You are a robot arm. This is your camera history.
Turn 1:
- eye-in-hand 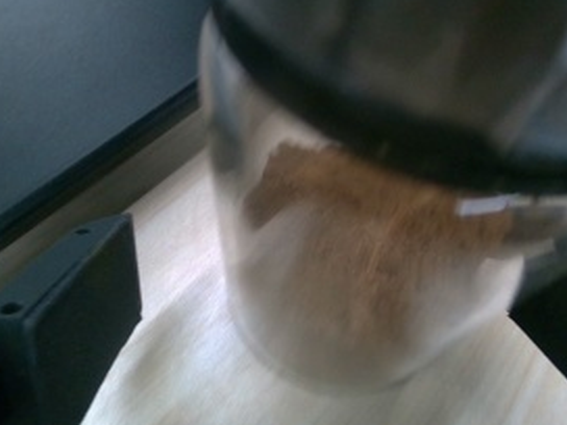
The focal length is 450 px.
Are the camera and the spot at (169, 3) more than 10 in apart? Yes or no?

No

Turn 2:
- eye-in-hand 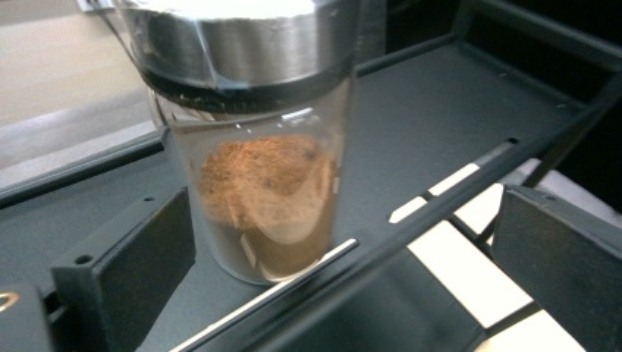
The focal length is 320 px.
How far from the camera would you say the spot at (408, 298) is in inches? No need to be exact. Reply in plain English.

From the lens, the spot at (408, 298) is about 17 in away.

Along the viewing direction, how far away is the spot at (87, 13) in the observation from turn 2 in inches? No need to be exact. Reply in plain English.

The camera sees the spot at (87, 13) in the observation from turn 2 at a depth of 58 in.

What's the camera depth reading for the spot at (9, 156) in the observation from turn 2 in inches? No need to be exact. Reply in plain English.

The camera's distance to the spot at (9, 156) in the observation from turn 2 comes out to 55 in.

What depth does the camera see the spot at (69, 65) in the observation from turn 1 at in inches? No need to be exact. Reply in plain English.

Looking through the camera, the spot at (69, 65) in the observation from turn 1 is about 6 in away.

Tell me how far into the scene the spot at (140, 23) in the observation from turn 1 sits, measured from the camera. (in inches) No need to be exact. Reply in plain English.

The spot at (140, 23) in the observation from turn 1 appears at a camera distance of 6 in.

